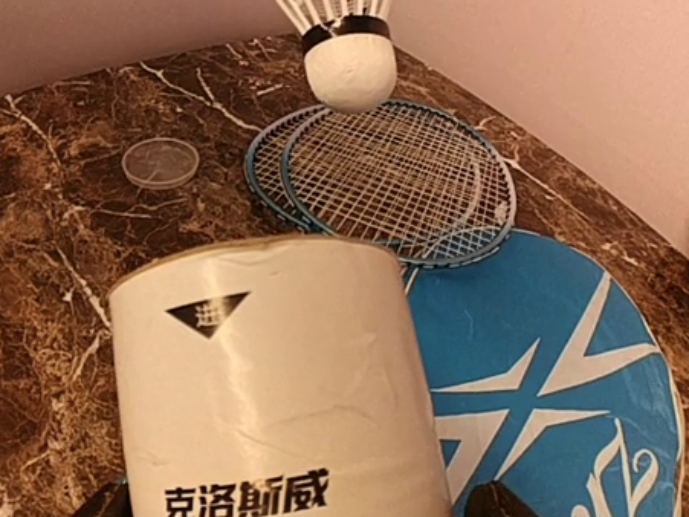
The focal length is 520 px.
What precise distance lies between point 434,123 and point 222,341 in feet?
1.667

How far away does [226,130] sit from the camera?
47.8 centimetres

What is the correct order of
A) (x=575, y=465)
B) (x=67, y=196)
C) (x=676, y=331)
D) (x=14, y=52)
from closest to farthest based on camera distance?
(x=575, y=465), (x=67, y=196), (x=676, y=331), (x=14, y=52)

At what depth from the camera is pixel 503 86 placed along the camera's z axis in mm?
633

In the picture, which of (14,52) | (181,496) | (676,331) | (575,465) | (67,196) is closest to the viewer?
(181,496)

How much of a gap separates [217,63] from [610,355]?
0.510 m

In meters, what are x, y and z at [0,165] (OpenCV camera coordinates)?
(-0.300, -0.081, 0.385)

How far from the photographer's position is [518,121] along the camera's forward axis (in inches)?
25.03

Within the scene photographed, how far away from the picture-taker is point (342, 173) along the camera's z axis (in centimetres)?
45.4

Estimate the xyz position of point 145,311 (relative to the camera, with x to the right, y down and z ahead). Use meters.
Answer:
(-0.030, 0.008, 0.075)

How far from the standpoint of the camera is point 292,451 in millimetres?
67

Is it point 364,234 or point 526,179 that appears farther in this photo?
point 526,179

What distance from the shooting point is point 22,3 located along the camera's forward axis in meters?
0.449

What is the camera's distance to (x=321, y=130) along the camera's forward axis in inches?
19.72

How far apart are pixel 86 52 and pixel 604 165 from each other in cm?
63.4

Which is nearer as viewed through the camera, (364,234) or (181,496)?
(181,496)

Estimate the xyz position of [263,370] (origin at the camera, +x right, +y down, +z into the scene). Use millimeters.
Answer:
(-11, 15, 70)

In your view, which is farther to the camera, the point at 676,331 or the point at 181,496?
the point at 676,331

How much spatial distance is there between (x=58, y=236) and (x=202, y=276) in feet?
1.090

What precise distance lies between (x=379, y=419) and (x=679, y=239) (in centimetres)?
58.3

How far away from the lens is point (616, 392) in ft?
1.053

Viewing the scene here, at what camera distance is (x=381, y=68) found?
0.137 metres

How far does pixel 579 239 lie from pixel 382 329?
0.446 m
